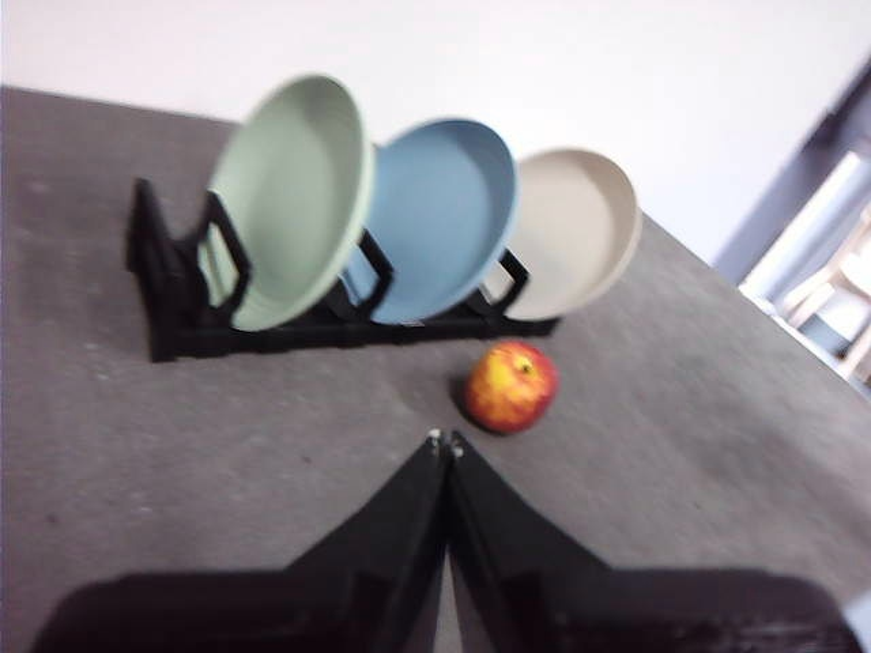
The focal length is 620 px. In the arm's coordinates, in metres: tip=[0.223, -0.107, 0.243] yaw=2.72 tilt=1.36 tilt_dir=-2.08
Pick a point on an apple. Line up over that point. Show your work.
Apple: at (511, 388)
Where the gripper would land: below the picture
Error right in the picture ≈ 0.122 m
Error up in the picture ≈ 0.272 m
Picture right, in the arm's axes = (cos(yaw), sin(yaw)) = (cos(2.72), sin(2.72)) = (-0.912, 0.409)
Picture up, in the arm's axes = (-sin(yaw), cos(yaw)) = (-0.409, -0.912)
Move = error right × picture right + error up × picture up = 0.122 × (-0.912, 0.409) + 0.272 × (-0.409, -0.912) = (-0.223, -0.198) m
Goal = tip + move = (0.223, -0.107) + (-0.223, -0.198) = (0.000, -0.305) m
Distance to move = √((-0.223)² + (-0.198)²) = 0.298 m
Already lined up (within 0.02 m)? 0.298 ≥ 0.02, so no
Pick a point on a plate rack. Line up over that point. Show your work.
Plate rack: at (170, 291)
Where the gripper would land: below the picture
Error right in the picture ≈ -0.127 m
Error up in the picture ≈ 0.256 m
Picture right, in the arm's axes = (cos(yaw), sin(yaw)) = (cos(2.72), sin(2.72)) = (-0.912, 0.409)
Picture up, in the arm's axes = (-sin(yaw), cos(yaw)) = (-0.409, -0.912)
Move = error right × picture right + error up × picture up = -0.127 × (-0.912, 0.409) + 0.256 × (-0.409, -0.912) = (0.011, -0.285) m
Goal = tip + move = (0.223, -0.107) + (0.011, -0.285) = (0.234, -0.392) m
Distance to move = √(0.011² + (-0.285)²) = 0.285 m
Already lined up (within 0.02 m)? 0.285 ≥ 0.02, so no
